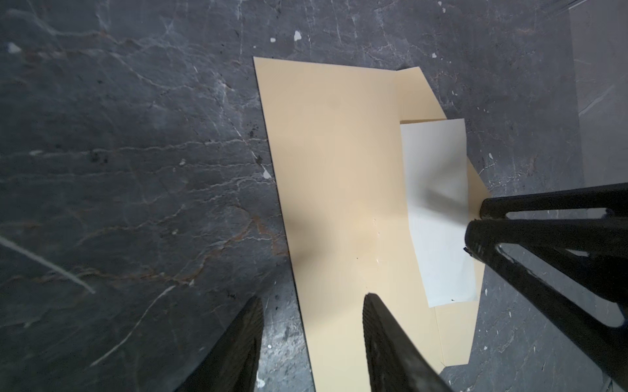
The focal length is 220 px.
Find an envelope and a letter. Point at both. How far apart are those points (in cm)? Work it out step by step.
Envelope: at (333, 170), depth ~ 13.2 cm
Letter: at (438, 210), depth ~ 16.5 cm
Difference in the image plane ~ 8.7 cm
Depth difference = 16.5 - 13.2 = 3.3 cm
Total distance = sqrt(difference in the image plane**2 + depth difference**2) = sqrt(8.7**2 + 3.3**2) = 9.3 cm
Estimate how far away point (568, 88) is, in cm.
41.5
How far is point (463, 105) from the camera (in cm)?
21.5
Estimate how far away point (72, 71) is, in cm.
8.0
